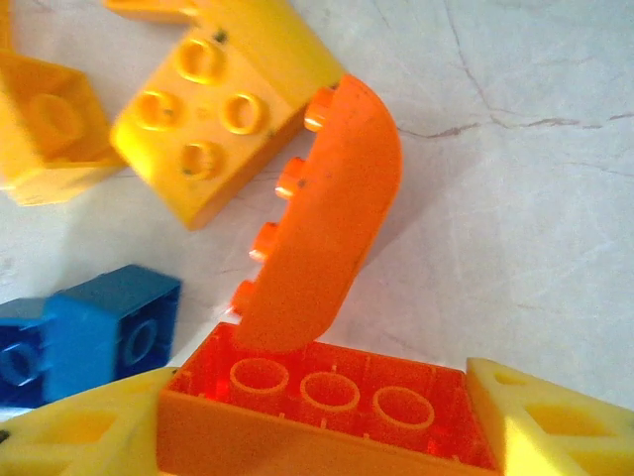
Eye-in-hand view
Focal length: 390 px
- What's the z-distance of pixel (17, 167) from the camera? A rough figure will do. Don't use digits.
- Four inches.
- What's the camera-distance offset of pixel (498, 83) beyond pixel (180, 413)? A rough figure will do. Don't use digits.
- One inch.
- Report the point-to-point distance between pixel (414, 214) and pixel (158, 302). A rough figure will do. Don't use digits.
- Three inches.
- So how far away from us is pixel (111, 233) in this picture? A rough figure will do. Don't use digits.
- Five inches.
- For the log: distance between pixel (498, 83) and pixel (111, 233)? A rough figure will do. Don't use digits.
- Five inches.
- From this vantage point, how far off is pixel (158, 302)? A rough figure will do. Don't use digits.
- Five inches.
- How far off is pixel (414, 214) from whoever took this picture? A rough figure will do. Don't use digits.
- Four inches.
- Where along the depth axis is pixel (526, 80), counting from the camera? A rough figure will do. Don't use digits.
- Four inches.
